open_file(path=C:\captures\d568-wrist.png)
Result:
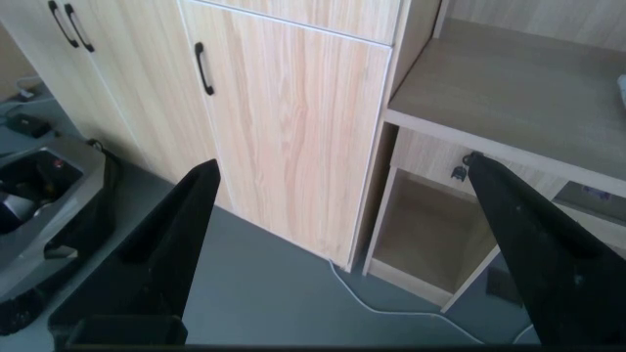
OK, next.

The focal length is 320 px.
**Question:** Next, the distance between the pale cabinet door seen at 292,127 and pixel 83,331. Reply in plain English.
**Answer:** Approximately 64.3 cm.

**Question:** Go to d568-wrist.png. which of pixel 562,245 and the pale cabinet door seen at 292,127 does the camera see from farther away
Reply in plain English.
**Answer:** The more distant is the pale cabinet door seen at 292,127.

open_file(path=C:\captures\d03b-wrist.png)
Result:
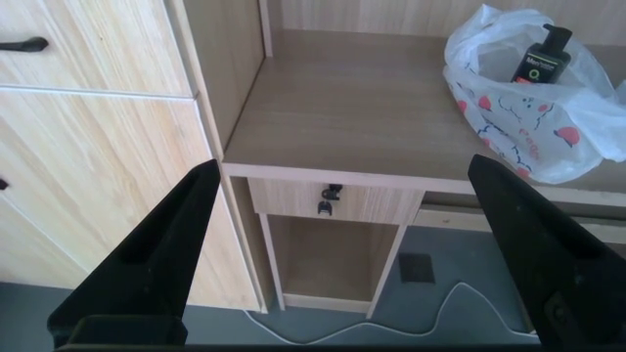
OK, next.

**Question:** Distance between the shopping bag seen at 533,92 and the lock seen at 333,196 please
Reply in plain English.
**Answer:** That's roughly 30.4 cm.

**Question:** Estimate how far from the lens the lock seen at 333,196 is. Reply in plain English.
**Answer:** Maybe 49.3 cm.

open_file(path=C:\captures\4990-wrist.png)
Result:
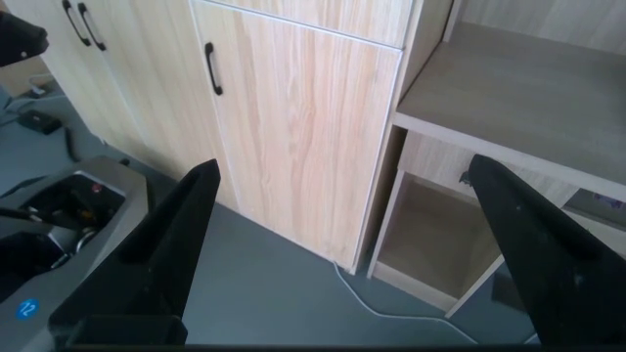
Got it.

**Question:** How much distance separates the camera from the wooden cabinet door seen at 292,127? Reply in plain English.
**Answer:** It's about 69.6 cm away.

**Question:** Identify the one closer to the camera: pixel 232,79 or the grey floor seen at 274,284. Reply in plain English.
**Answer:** Pixel 232,79 is closer to the camera.

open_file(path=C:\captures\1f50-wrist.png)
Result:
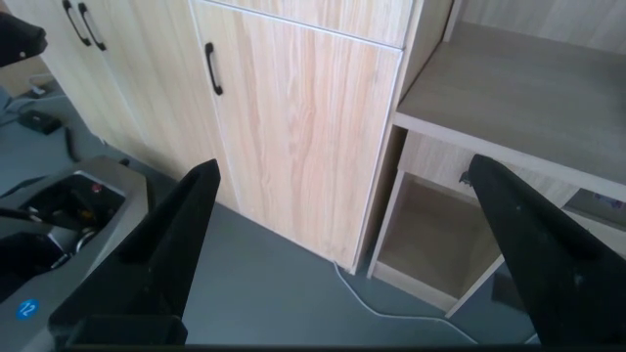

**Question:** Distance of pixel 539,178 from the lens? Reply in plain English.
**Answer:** 51.7 cm or so.

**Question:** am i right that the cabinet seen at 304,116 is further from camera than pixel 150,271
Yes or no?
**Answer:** yes

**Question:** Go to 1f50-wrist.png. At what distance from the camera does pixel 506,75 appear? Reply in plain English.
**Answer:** Somewhere near 63.2 cm.

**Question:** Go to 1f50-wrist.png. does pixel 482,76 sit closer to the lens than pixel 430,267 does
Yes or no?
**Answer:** yes

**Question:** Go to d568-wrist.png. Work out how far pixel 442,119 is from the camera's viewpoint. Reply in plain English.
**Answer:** Looks like 54.0 cm.

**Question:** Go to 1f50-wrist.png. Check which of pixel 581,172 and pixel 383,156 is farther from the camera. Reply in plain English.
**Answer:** Pixel 383,156 is farther.

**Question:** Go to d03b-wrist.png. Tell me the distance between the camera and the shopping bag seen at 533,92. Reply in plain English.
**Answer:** That's 42.3 cm.

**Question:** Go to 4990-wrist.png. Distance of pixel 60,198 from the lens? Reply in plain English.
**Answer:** Its depth is about 101.0 cm.

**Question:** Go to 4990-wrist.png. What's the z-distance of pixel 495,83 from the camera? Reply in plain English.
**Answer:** Looks like 61.5 cm.

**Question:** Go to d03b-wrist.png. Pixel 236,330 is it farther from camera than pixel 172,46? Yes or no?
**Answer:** yes

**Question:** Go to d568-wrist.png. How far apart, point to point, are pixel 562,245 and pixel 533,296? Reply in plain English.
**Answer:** 1.9 cm

